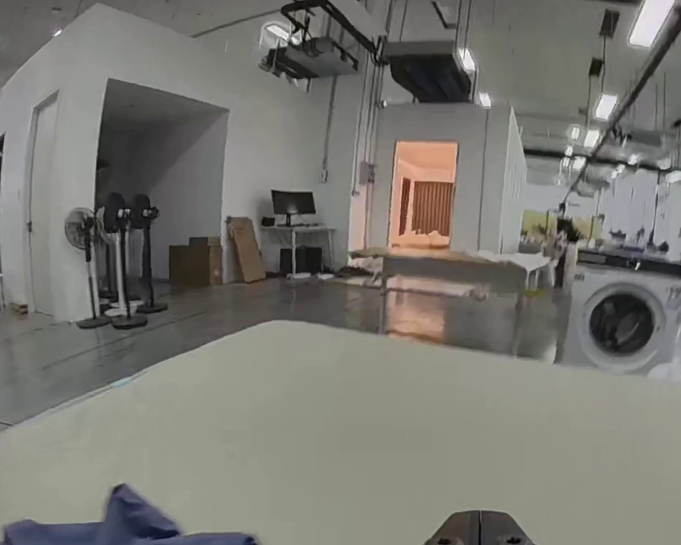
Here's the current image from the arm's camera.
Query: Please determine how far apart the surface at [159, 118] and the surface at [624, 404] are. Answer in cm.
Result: 605.6 cm.
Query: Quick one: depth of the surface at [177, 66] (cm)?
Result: 433.9 cm.
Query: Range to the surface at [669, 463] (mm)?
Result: 390 mm.
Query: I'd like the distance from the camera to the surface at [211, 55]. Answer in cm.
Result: 473.9 cm.
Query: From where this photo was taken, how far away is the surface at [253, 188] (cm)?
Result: 584.3 cm.
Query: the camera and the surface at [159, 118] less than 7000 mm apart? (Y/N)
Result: Y.
